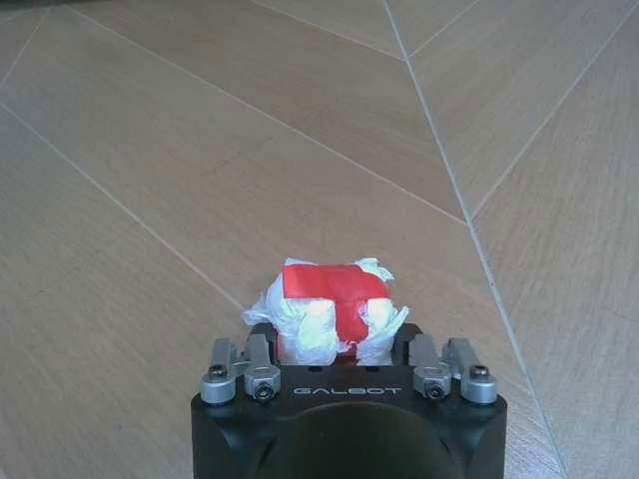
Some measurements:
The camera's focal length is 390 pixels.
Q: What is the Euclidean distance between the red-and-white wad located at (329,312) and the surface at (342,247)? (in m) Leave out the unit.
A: 0.091
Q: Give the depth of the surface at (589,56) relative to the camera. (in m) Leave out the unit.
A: 0.376
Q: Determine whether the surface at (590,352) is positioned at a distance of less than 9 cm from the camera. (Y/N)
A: N.
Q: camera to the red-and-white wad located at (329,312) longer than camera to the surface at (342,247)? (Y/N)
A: N.
